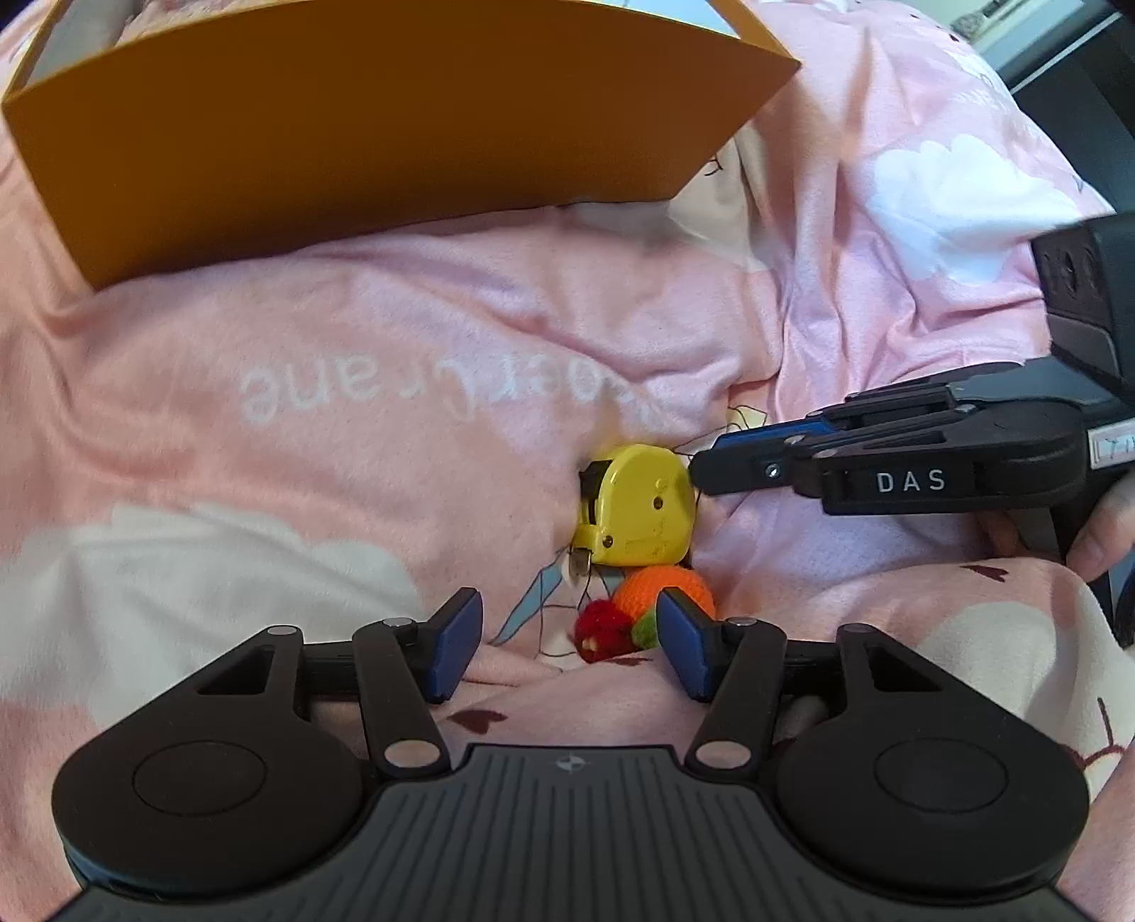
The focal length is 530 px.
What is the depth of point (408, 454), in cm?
14.5
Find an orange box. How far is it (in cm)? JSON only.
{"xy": [369, 135], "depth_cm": 13.7}
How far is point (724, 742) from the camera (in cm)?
6.1
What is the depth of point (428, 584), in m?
0.138
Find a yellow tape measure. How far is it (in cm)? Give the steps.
Pixel: (638, 506)
Edges: (628, 569), (644, 444)
Span in pixels = sqrt((644 - 628)^2 + (569 - 444)^2) = 126 px
Actual span ≈ 4.5 cm
Depth = focal length * actual span / span in pixels = 530 * 4.5 / 126 = 18.9 cm
